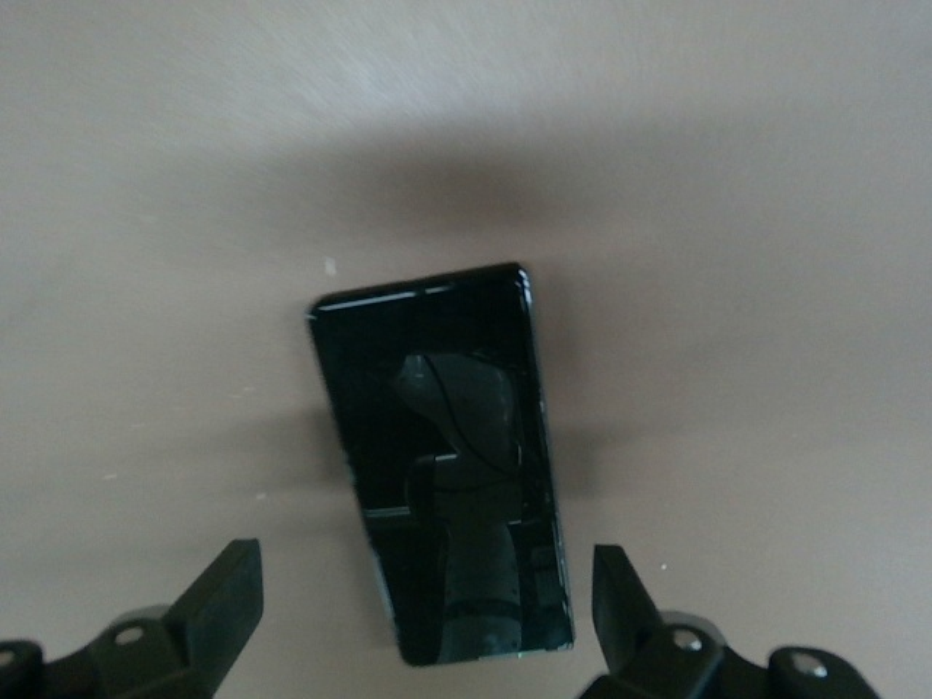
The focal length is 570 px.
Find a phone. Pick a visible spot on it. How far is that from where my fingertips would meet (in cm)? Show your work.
Where the fingertips would meet: pixel (432, 556), depth ~ 16.4 cm
Phone: pixel (428, 360), depth ~ 18.7 cm
Ahead = object depth - fingertip depth = 18.7 - 16.4 = 2.3 cm
Right of the fingertips ~ -0.3 cm
Down from the fingertips ~ -5.7 cm
Straight-line distance = sqrt(ahead**2 + right**2 + down**2) = sqrt(2.3**2 + (-0.3)**2 + (-5.7)**2) = 6.2 cm
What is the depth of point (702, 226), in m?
0.18
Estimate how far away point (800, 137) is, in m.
0.17
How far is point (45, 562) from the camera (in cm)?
22.1
